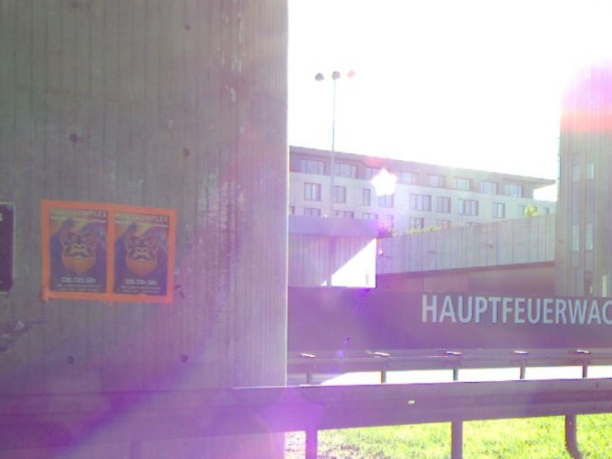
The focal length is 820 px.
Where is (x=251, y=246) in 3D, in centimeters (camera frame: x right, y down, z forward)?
(-42, 14, 649)

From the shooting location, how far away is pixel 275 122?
6.88 m

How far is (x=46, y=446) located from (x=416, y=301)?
2669 cm

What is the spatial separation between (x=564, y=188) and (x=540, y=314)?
25.6 metres

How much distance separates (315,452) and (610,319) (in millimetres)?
32343

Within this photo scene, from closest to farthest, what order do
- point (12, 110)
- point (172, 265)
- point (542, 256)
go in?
point (12, 110) → point (172, 265) → point (542, 256)

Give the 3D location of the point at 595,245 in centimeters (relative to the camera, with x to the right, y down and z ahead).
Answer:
(1987, 105, 5485)

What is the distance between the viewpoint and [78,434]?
16.1 feet

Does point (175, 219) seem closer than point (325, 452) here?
Yes

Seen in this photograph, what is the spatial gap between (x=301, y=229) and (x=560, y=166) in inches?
1354

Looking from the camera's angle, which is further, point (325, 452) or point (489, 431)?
point (489, 431)

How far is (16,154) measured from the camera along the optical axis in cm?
571

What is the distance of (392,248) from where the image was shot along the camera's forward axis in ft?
256

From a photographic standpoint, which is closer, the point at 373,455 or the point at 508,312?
the point at 373,455

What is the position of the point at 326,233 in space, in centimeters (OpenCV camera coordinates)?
(81, 16, 3034)

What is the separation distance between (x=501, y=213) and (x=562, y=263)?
8119 millimetres

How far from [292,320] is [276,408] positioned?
938 inches

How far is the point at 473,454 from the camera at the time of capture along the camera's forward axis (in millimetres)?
6433

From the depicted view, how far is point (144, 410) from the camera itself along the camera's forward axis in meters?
5.09

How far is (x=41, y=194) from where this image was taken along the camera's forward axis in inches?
227

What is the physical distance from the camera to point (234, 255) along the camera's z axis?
6.41 m

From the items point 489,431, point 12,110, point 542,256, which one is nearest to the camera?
point 12,110

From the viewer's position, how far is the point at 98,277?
19.3ft
